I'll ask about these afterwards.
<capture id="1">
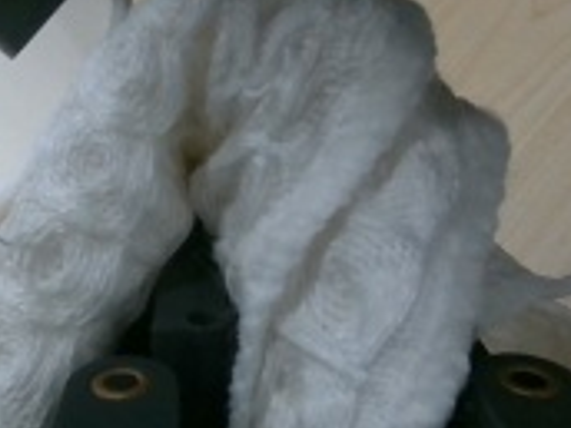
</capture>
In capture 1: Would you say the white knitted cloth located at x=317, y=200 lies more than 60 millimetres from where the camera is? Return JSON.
{"estimate": true}
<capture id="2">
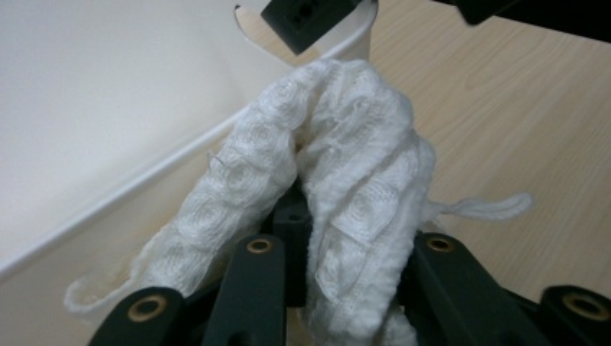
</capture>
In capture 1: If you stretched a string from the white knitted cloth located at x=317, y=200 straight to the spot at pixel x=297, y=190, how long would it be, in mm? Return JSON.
{"estimate_mm": 3}
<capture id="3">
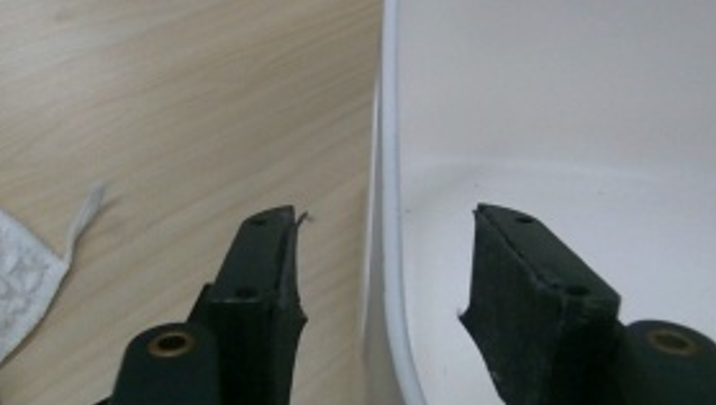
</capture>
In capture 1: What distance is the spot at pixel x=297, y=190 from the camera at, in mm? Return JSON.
{"estimate_mm": 79}
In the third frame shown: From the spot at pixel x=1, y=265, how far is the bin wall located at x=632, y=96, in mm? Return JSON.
{"estimate_mm": 273}
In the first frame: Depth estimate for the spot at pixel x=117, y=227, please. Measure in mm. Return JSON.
{"estimate_mm": 84}
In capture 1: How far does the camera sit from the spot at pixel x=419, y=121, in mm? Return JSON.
{"estimate_mm": 81}
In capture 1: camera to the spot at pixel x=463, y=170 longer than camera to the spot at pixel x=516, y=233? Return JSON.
{"estimate": false}
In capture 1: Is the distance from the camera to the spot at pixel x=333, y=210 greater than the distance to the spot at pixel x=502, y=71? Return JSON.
{"estimate": false}
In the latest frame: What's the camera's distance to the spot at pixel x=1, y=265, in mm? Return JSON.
{"estimate_mm": 212}
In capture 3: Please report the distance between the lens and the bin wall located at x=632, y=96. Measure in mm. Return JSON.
{"estimate_mm": 249}
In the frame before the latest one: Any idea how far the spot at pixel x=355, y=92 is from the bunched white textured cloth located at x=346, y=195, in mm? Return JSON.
{"estimate_mm": 27}
